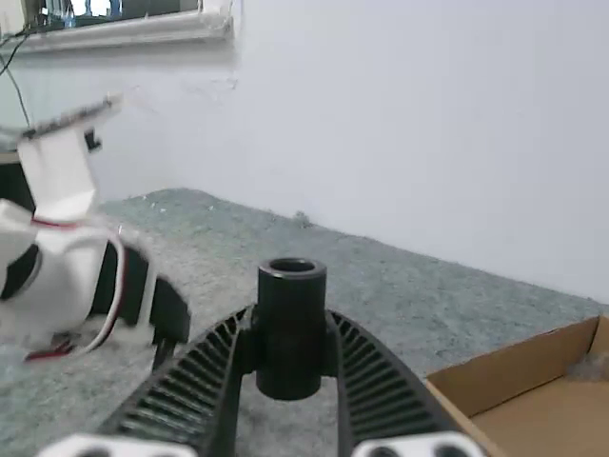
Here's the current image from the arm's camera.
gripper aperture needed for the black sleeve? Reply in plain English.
Just about 2.0 cm.

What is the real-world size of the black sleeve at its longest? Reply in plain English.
4.0 cm or so.

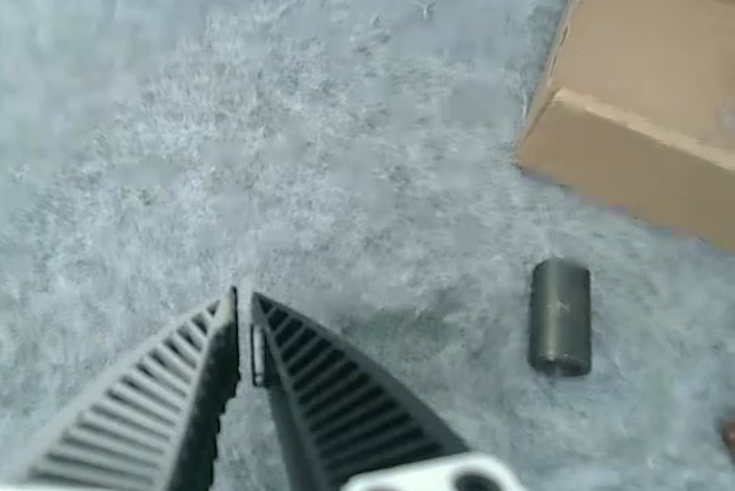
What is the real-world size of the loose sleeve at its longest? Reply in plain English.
3.7 cm or so.

